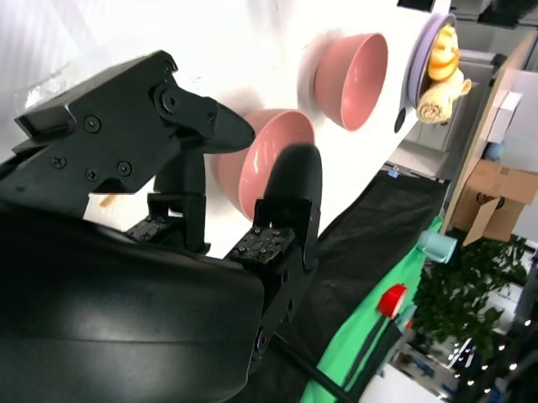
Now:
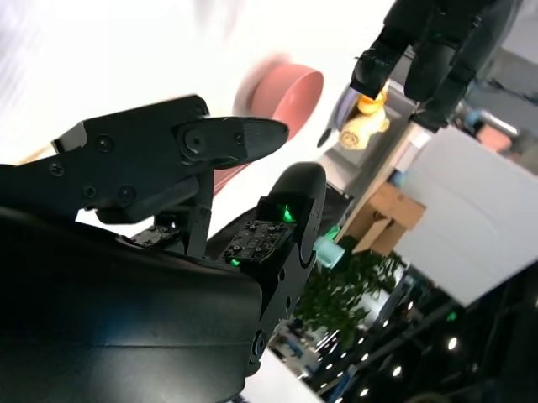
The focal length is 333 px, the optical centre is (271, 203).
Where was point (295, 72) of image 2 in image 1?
[353, 43]
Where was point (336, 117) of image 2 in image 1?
[408, 94]
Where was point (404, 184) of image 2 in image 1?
[504, 155]
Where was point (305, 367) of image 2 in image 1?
[441, 387]
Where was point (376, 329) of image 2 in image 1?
[517, 331]
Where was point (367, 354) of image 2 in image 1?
[515, 363]
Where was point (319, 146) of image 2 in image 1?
[396, 131]
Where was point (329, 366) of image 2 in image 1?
[470, 382]
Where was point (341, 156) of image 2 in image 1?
[420, 145]
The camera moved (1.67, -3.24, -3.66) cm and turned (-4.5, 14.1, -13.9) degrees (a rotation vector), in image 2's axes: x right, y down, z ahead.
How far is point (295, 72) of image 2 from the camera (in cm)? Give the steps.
In image 1: (353, 43)
Lens distortion: small
With the camera's turn undone = (353, 43) rotated by (4.5, -14.1, 13.9) degrees = (310, 32)
Shift in y = 32 - 72 = -40 px
Pixels from centre = 32 - 203 = -171 px
Depth = (focal length * move down - pixels from centre * move ahead) / shift = (333 * (-3.24) - (-171) * (-3.66)) / (-40) = (-1078.92 - 625.86) / (-40) = -1704.78 / (-40) = 42.6 cm
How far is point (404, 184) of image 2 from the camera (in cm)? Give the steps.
In image 1: (504, 155)
Lens distortion: small
With the camera's turn undone = (504, 155) rotated by (4.5, -14.1, 13.9) degrees = (407, 178)
Shift in y = 178 - 184 = -6 px, too small to triangulate
Depth ≈ 208.8 cm
